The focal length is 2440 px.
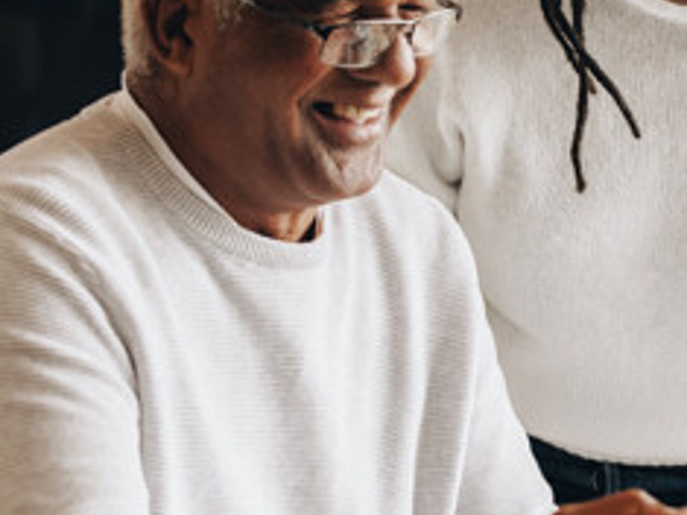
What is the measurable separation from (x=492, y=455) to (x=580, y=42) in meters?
0.35

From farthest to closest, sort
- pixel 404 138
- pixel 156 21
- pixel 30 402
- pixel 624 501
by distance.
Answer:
1. pixel 404 138
2. pixel 156 21
3. pixel 30 402
4. pixel 624 501

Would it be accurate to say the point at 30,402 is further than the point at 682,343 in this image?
No

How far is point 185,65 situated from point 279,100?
0.20 ft

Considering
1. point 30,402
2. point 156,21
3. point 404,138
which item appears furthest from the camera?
point 404,138

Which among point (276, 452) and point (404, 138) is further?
point (404, 138)

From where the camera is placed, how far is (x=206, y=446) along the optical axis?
124 centimetres

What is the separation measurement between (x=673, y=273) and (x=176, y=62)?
1.63 feet

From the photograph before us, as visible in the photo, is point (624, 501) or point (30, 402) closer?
point (624, 501)

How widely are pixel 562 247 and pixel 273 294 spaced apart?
42cm

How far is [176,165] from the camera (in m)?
1.29

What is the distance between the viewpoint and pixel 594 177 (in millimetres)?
1668

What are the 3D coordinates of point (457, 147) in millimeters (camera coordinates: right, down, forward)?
(78, -75, 1683)

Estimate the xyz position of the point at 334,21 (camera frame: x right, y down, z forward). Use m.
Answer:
(0.00, -0.12, 1.26)

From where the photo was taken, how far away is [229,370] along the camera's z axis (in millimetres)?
1267

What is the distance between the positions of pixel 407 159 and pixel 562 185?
0.35 ft

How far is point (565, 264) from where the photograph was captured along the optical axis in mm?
1667

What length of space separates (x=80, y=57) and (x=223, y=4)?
249 centimetres

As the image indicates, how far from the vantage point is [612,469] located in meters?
1.71

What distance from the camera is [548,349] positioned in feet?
5.55

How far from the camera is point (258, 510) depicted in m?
1.27

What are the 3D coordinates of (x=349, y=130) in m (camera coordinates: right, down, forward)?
(0.00, -0.07, 1.28)

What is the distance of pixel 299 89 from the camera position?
4.17 feet
